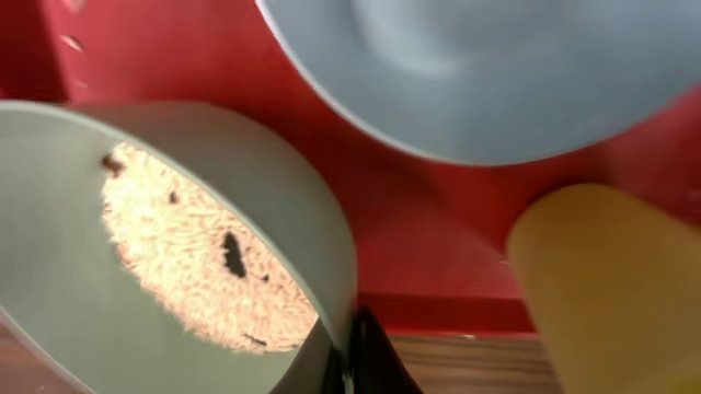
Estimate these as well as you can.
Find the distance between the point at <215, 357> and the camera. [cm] 12.7 cm
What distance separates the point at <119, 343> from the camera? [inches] 4.6 in
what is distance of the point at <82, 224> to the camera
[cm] 11.2 cm
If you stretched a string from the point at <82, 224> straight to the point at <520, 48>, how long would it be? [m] 0.158 m
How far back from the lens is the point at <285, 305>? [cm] 12.2 cm
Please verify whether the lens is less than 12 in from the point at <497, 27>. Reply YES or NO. YES
